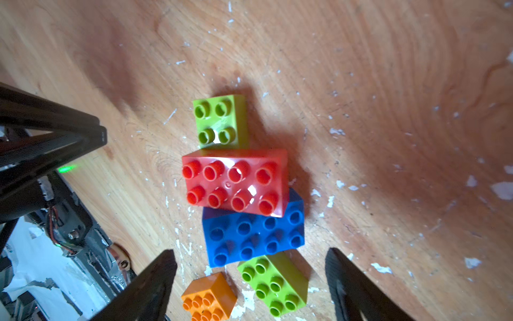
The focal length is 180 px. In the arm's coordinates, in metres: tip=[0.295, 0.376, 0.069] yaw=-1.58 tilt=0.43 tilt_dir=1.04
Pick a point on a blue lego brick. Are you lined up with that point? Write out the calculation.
Blue lego brick: at (243, 236)
Going straight down, the gripper lands at: (263, 237)
Error right in the picture: about -0.011 m
Error up in the picture: about 0.001 m
Picture right, in the arm's axes = (cos(yaw), sin(yaw)) = (cos(-1.58), sin(-1.58)) = (-0.009, -1.000)
Picture up, in the arm's axes = (-sin(yaw), cos(yaw)) = (1.000, -0.009)
Move = error right * picture right + error up * picture up = -0.011 * (-0.009, -1.000) + 0.001 * (1.000, -0.009) = (0.001, 0.011) m
New position = tip + move = (0.295, 0.376) + (0.001, 0.011) = (0.296, 0.387) m
Distance to move = sqrt(0.001^2 + 0.011^2) = 0.011 m
Lined up (within 0.02 m)? 0.011 < 0.02, so yes
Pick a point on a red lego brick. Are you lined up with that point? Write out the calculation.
Red lego brick: at (234, 179)
Going straight down, the gripper lands at: (263, 237)
Error right in the picture: about -0.014 m
Error up in the picture: about 0.037 m
Picture right, in the arm's axes = (cos(yaw), sin(yaw)) = (cos(-1.58), sin(-1.58)) = (-0.009, -1.000)
Picture up, in the arm's axes = (-sin(yaw), cos(yaw)) = (1.000, -0.009)
Move = error right * picture right + error up * picture up = -0.014 * (-0.009, -1.000) + 0.037 * (1.000, -0.009) = (0.037, 0.014) m
New position = tip + move = (0.295, 0.376) + (0.037, 0.014) = (0.332, 0.390) m
Distance to move = sqrt(0.037^2 + 0.014^2) = 0.040 m
Lined up (within 0.02 m)? 0.040 >= 0.02, so no
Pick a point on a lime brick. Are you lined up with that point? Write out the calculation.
Lime brick: at (220, 113)
Going straight down, the gripper lands at: (263, 237)
Error right in the picture: about -0.034 m
Error up in the picture: about 0.069 m
Picture right, in the arm's axes = (cos(yaw), sin(yaw)) = (cos(-1.58), sin(-1.58)) = (-0.009, -1.000)
Picture up, in the arm's axes = (-sin(yaw), cos(yaw)) = (1.000, -0.009)
Move = error right * picture right + error up * picture up = -0.034 * (-0.009, -1.000) + 0.069 * (1.000, -0.009) = (0.069, 0.033) m
New position = tip + move = (0.295, 0.376) + (0.069, 0.033) = (0.364, 0.409) m
Distance to move = sqrt(0.069^2 + 0.033^2) = 0.076 m
Lined up (within 0.02 m)? 0.076 >= 0.02, so no
